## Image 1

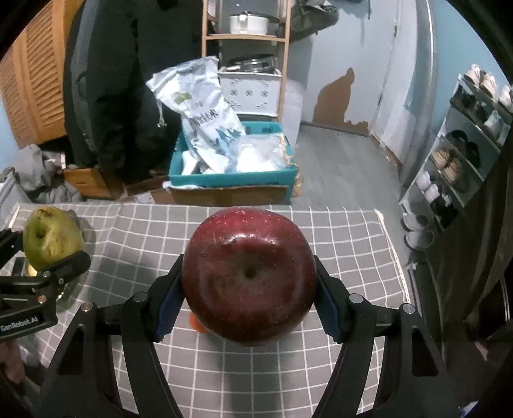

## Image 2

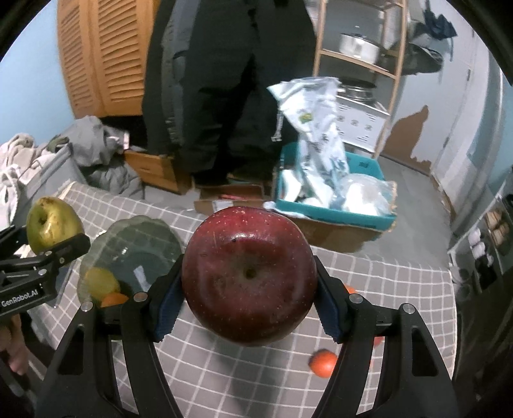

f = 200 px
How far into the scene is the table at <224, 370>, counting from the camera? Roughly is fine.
about 220 mm

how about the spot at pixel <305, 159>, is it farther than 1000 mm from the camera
no

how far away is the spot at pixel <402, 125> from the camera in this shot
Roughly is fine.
about 1095 mm

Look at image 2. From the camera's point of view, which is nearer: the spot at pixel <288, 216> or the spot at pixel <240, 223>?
the spot at pixel <240, 223>

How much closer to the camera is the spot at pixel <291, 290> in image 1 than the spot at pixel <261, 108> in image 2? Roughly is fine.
415 mm

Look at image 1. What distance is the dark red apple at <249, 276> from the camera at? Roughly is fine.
about 81 mm

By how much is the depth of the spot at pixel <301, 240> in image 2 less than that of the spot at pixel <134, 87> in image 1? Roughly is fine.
352 mm

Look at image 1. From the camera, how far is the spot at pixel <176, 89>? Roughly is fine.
about 421 mm

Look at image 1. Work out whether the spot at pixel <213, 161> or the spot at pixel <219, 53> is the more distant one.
the spot at pixel <219, 53>

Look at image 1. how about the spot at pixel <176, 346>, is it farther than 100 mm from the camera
yes

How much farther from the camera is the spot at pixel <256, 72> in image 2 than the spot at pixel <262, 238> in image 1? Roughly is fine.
342 mm

